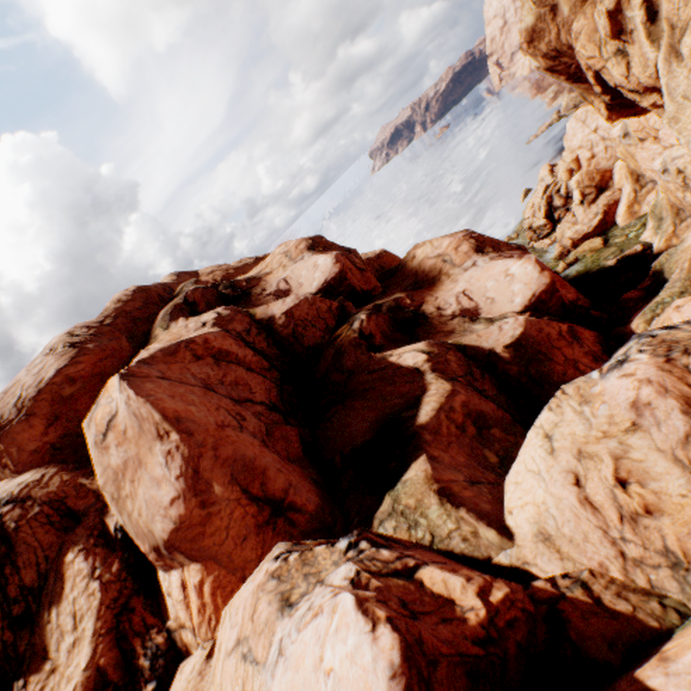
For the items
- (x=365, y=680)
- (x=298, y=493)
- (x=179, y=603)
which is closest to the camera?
(x=365, y=680)

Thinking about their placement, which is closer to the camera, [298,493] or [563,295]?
[298,493]

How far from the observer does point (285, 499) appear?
1901 cm

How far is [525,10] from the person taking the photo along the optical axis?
37.3 meters

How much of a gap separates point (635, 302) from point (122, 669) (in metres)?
38.2

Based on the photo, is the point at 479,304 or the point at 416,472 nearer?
the point at 416,472

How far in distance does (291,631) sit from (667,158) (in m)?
41.3

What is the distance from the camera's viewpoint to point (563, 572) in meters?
12.5

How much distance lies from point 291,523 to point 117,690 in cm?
1346

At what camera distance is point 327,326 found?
1328 inches

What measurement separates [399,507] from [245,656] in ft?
23.5

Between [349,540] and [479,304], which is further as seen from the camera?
[479,304]

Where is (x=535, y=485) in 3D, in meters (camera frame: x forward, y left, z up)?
(13.76, -5.63, -4.18)

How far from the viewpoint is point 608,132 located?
51873 millimetres

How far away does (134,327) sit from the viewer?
3778 cm

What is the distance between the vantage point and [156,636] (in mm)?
22070

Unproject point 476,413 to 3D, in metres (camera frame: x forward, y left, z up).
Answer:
(22.10, -6.27, -3.30)

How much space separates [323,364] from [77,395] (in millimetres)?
17646

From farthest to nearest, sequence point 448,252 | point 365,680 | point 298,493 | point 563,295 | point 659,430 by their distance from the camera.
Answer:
point 448,252 → point 563,295 → point 298,493 → point 659,430 → point 365,680

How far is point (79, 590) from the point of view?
77.8 ft

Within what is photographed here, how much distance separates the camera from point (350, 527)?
19.0 m

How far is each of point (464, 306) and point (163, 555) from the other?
2436 centimetres

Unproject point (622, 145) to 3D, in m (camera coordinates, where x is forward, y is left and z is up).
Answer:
(45.76, -27.13, 19.66)
